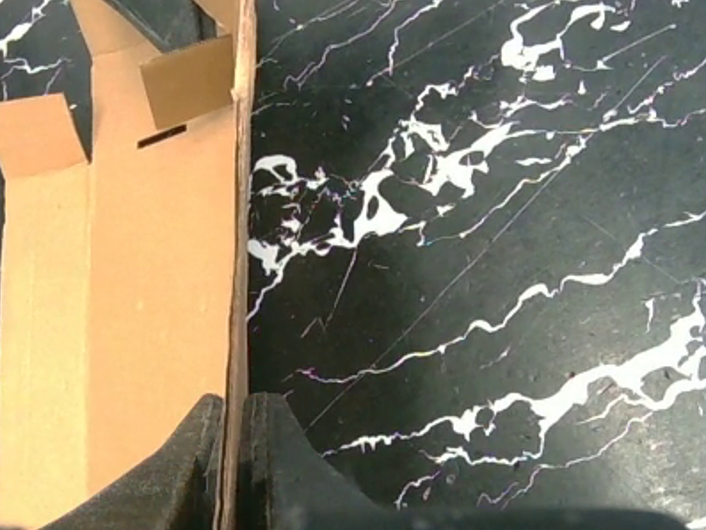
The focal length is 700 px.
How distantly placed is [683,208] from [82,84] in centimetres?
28.5

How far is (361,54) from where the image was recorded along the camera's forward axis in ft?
1.02

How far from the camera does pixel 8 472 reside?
0.999ft

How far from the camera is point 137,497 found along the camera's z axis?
84 mm

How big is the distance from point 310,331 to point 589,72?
0.14m

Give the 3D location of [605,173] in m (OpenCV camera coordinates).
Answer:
(0.090, -0.032, 0.266)

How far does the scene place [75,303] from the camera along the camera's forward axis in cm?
31.8

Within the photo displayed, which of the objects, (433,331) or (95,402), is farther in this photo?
(95,402)

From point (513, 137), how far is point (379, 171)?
0.05m

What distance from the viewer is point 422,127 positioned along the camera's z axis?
29.4 cm

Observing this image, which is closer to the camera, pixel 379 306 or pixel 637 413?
pixel 637 413

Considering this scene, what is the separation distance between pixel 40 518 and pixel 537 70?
0.925ft

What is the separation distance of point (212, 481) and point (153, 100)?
24.0cm

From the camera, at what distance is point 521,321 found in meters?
0.26

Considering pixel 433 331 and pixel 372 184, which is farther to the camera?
pixel 372 184

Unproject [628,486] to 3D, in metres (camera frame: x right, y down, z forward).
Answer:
(0.091, 0.073, 0.235)

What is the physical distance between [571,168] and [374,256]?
0.08 meters

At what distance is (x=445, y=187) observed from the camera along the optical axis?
0.931ft

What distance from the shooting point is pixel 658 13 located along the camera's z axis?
0.909 feet

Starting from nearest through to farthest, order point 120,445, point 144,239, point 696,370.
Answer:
1. point 696,370
2. point 120,445
3. point 144,239

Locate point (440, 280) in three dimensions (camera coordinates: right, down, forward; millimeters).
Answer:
(33, 6, 274)

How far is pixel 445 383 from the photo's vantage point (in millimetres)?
262

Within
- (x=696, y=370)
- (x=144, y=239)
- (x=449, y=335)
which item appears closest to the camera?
(x=696, y=370)
